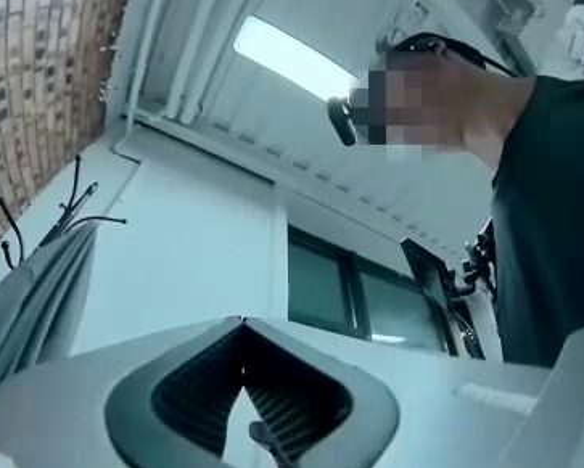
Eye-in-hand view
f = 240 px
Operator: Which would the camera see as farther away: the point at (349, 296) or the point at (134, 47)?
Robot: The point at (349, 296).
Operator: Looking at this photo, what's the depth of the point at (121, 103)? [centimeters]
Robot: 124 centimeters.
Operator: Depth estimate for the point at (330, 73), please. [centimeters]
Robot: 108 centimeters.
